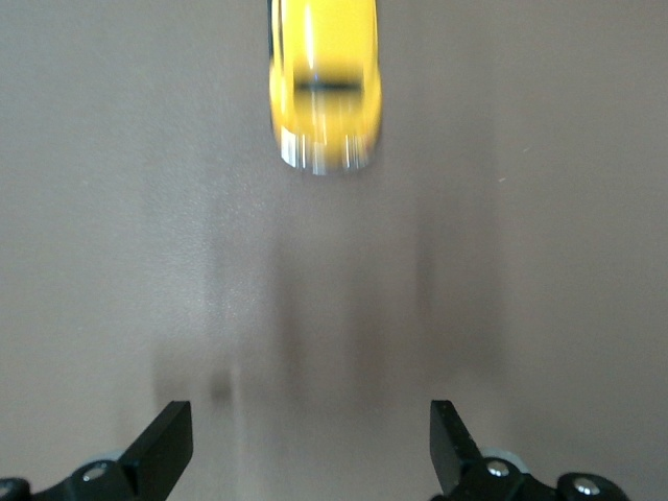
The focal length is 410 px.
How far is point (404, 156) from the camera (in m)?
0.185
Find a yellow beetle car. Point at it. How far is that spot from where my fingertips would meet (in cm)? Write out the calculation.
Where the fingertips would meet: pixel (311, 408), depth ≈ 16.4 cm
Yellow beetle car: pixel (326, 94), depth ≈ 15.4 cm
Ahead = object depth - fingertip depth = 15.4 - 16.4 = -1.0 cm
Right of the fingertips ≈ 0.6 cm
Down from the fingertips ≈ -12.4 cm
Straight-line distance = √(ahead² + right² + down²) = √((-1.0)² + 0.6² + (-12.4)²) = 12.5 cm
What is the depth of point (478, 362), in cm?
18.9
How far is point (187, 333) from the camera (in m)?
0.176
